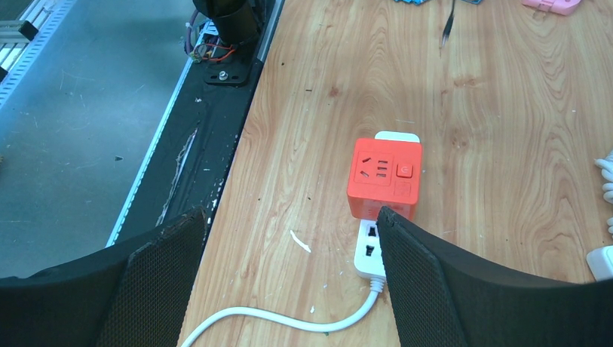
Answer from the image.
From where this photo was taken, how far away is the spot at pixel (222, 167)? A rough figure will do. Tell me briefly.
Depth: 423 millimeters.

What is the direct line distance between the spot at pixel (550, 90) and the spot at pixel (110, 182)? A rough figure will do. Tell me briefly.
Roughly 575 millimeters.

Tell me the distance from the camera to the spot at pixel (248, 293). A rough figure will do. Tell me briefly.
Looks like 346 millimeters.

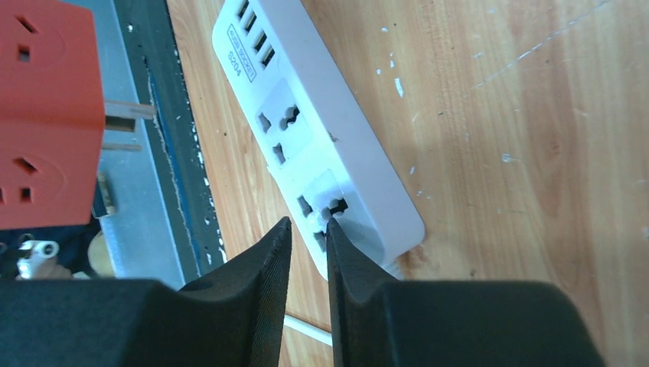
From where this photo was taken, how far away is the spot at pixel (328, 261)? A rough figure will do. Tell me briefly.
Depth: 117 millimeters.

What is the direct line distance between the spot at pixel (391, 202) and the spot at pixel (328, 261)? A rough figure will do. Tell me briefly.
Roughly 46 millimeters.

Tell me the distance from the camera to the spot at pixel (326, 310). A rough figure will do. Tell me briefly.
Looks like 219 millimeters.

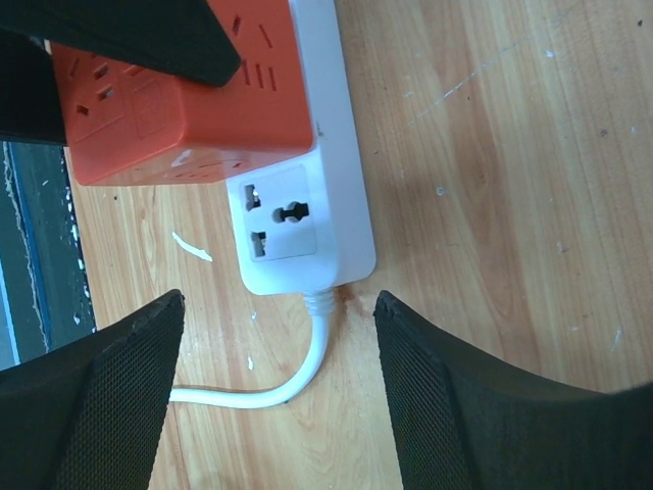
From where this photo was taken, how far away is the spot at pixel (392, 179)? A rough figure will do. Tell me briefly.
Depth: 180 millimeters.

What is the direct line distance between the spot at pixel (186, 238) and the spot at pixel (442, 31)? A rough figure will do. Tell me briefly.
Roughly 163 millimeters.

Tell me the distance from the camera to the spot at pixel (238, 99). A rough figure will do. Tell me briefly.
Looks like 123 millimeters.

